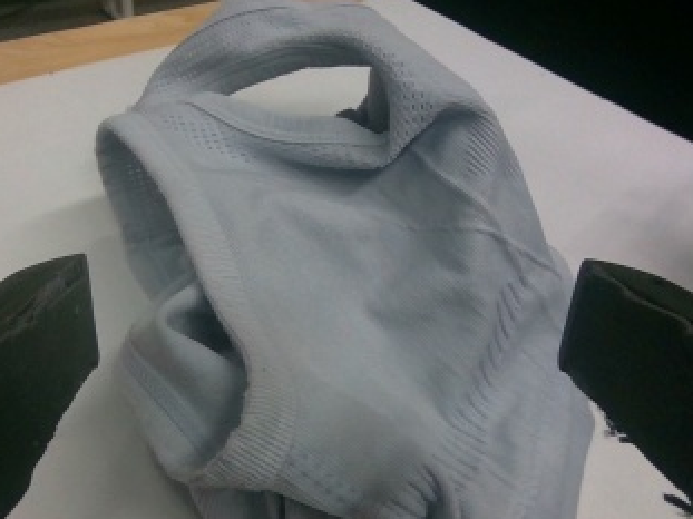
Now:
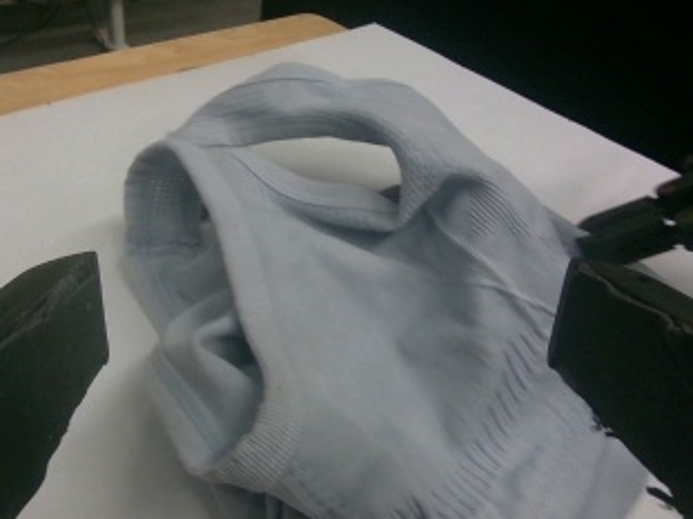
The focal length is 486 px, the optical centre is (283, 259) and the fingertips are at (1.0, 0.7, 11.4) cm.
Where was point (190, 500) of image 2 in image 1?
[170, 500]
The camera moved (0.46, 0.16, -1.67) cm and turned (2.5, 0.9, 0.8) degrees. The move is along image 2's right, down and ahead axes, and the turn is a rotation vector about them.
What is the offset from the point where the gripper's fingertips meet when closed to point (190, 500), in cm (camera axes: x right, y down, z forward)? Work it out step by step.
In image 1: (170, 500)
Lens distortion: small
Without the rotation = (170, 500) rotated by (-2.5, -0.9, -0.8) degrees = (163, 530)
Disparity in y = 530 - 500 = 30 px
Pixels from centre = 530 - 259 = 271 px
Depth = (focal length * move down - pixels from centre * move ahead) / disparity = (486 * 0.16 - 271 * (-1.67)) / 30 = (77.76 - (-452.57)) / 30 = 530.33 / 30 = 17.7 cm
Right of the camera = (x - centre x) * depth / focal length = (190 - 283) * 17.7 / 486 = -3.4 cm
Down from the camera = (y - centre y) * depth / focal length = (500 - 259) * 17.7 / 486 = 8.8 cm
From the fingertips = (right, down, depth) - fingertips = (-3.4, 8.8, 17.7) - (1.0, 0.7, 11.4) = (-4.4, 8.1, 6.3) cm
Is that point where the fingertips would close? no
